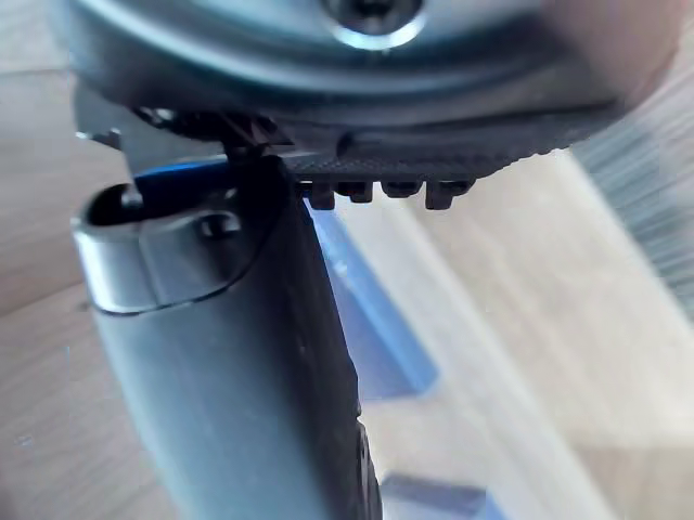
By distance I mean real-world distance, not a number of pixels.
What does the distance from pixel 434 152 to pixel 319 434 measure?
5.9cm

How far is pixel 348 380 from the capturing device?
0.248ft

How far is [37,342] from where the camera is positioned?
16.61 inches

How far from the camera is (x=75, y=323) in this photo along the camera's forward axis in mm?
455

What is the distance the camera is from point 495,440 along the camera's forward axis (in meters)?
0.34

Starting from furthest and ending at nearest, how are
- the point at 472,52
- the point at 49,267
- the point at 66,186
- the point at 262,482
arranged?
the point at 49,267 → the point at 66,186 → the point at 262,482 → the point at 472,52

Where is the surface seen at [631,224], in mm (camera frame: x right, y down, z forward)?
(496, -73, 591)

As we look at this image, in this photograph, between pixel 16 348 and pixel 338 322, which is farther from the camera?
pixel 16 348

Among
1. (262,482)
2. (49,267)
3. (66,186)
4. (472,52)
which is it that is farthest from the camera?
(49,267)

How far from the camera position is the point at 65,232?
1.234 feet

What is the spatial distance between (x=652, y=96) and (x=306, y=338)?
69.0cm

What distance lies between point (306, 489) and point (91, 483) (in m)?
0.52

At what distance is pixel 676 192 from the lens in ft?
1.74

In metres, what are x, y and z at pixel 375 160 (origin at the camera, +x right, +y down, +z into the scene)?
(0.005, -0.022, 0.069)

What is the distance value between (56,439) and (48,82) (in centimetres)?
41.0

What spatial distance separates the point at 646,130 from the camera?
20.52 inches

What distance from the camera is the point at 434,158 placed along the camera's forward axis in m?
0.07

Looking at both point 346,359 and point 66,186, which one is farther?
point 66,186

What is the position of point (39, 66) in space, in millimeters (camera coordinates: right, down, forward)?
(-213, -135, 218)

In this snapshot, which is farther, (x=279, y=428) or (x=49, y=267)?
(x=49, y=267)

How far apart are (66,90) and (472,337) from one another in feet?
1.27

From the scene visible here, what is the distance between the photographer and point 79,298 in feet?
1.54
